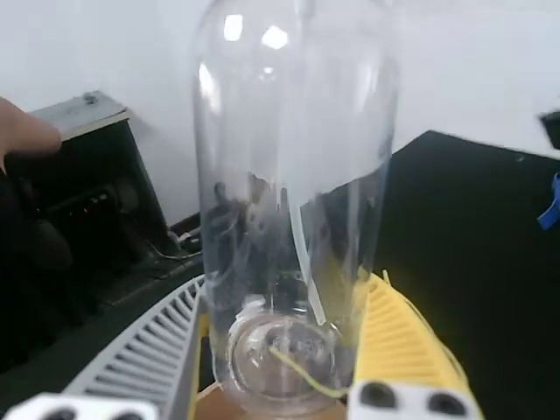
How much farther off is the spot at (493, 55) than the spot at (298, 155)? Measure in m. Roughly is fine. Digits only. 0.54
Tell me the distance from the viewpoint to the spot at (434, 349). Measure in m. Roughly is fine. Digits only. 0.12
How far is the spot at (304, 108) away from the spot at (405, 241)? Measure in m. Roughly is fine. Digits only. 0.47
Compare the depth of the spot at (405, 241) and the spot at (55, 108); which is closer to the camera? spot at (405, 241)
